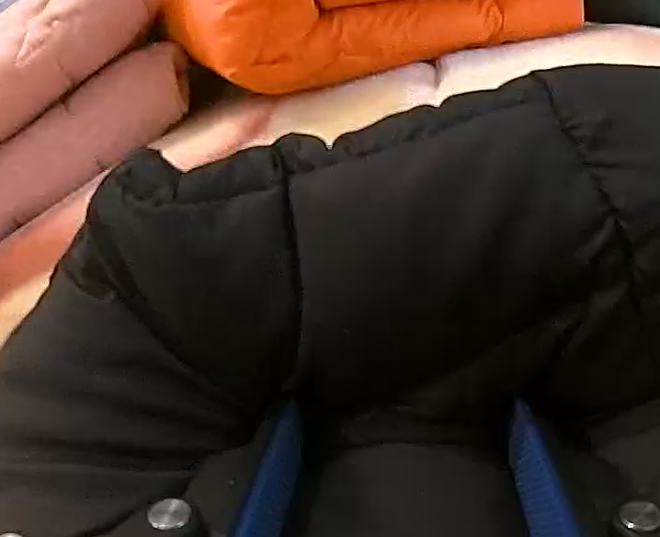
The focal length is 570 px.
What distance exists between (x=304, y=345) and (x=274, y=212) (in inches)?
0.99

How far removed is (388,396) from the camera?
0.113 meters

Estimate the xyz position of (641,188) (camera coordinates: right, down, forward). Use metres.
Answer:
(0.058, -0.015, 0.094)

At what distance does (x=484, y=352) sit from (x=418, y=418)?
0.065ft

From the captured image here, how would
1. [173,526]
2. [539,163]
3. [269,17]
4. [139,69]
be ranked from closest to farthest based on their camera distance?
[173,526]
[539,163]
[269,17]
[139,69]

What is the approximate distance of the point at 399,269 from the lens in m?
0.101

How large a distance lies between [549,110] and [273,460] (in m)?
0.083

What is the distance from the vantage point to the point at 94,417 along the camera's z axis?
0.330 ft

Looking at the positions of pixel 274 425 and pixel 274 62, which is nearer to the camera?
pixel 274 425

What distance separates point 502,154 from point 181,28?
21.7 cm

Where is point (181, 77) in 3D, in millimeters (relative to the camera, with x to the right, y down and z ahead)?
(-78, -97, 273)

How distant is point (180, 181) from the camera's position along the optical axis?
11.0 centimetres

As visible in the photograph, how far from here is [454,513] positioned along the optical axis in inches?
3.69

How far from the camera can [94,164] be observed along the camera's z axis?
258 millimetres

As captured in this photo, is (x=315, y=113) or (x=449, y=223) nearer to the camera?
(x=449, y=223)

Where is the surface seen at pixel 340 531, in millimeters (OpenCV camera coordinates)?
(1, 47, 93)

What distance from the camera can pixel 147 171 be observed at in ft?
0.373

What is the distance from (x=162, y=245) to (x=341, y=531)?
6.1 cm

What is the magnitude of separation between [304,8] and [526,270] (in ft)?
0.601

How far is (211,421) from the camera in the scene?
107mm

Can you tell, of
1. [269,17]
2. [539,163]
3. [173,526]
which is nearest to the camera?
[173,526]

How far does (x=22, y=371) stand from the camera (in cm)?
10.5

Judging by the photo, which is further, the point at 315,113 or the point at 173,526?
the point at 315,113
